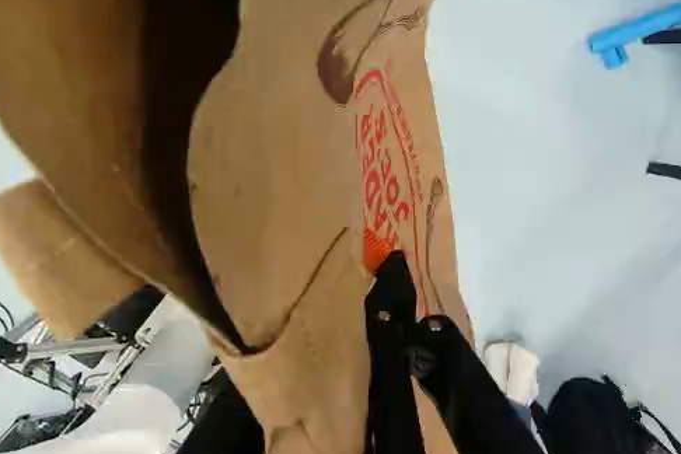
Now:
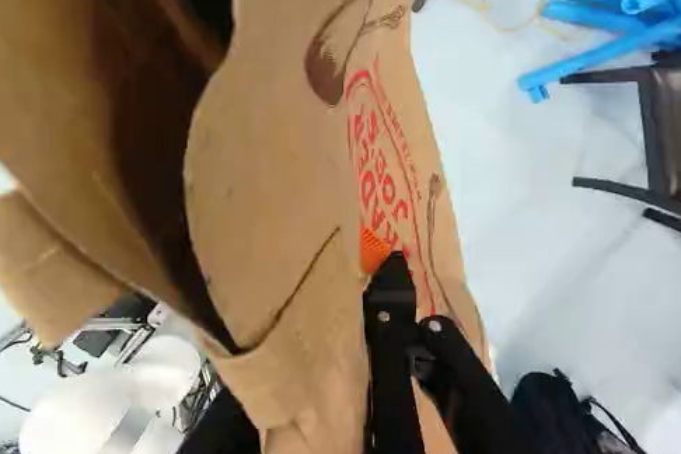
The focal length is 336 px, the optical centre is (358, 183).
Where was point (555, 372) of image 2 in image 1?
[604, 378]
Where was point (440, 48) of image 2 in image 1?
[487, 0]
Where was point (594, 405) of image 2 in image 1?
[645, 414]
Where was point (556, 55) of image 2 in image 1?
[641, 5]
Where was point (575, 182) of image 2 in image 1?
[650, 169]
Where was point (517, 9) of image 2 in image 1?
out of view
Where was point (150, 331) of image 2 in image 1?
[139, 349]
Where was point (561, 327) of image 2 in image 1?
[615, 331]
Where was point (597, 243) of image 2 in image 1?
[670, 239]
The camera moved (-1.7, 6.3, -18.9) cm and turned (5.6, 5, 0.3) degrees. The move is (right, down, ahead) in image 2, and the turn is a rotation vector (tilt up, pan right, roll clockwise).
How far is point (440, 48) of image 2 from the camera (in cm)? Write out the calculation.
Same point in image 1: (487, 0)
Lens distortion: small
Without the rotation = (487, 0) rotated by (-5.6, -5, -0.3) degrees = (449, 44)
Shift in x = 449 - 440 = 9 px, too small to triangulate
Depth by eye ≈ 126.7 cm
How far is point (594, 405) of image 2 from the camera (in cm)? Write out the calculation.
Same point in image 1: (645, 414)
Lens distortion: too large to triangulate
Depth by eye ≈ 170.1 cm
